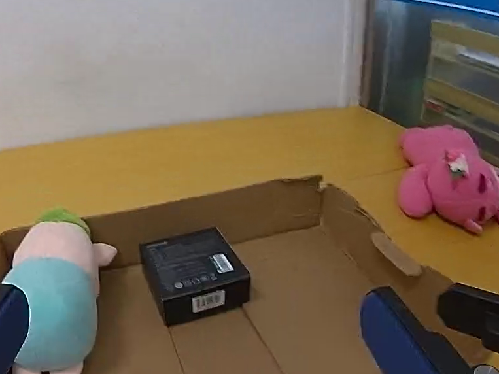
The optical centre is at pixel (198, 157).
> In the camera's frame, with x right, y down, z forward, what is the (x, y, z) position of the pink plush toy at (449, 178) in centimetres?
40.4, 1.3, 54.7
